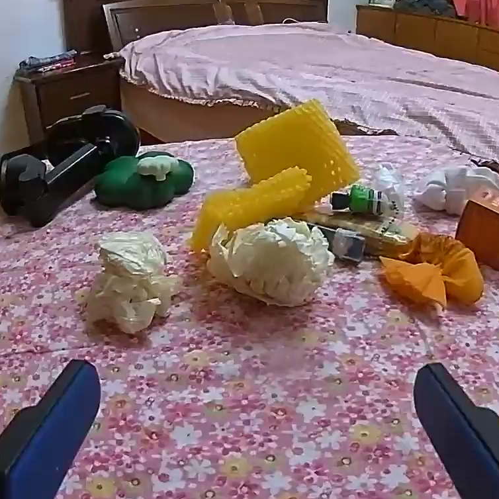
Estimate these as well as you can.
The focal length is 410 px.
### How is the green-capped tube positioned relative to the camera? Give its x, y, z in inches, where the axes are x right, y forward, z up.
2.9, 11.5, 1.5

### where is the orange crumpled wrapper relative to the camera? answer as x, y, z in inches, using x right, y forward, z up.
4.5, 9.8, -0.5

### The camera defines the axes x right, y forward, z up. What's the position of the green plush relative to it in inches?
-4.1, 13.6, 2.4

